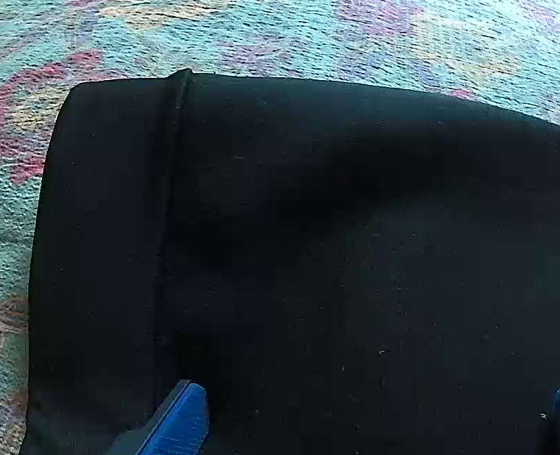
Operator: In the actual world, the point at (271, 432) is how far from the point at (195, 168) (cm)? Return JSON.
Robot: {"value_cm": 7.6}
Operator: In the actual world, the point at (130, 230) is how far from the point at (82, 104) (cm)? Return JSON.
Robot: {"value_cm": 5.0}
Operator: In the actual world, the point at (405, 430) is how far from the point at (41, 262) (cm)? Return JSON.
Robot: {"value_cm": 11.1}
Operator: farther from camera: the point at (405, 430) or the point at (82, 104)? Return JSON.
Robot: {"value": "point at (82, 104)"}
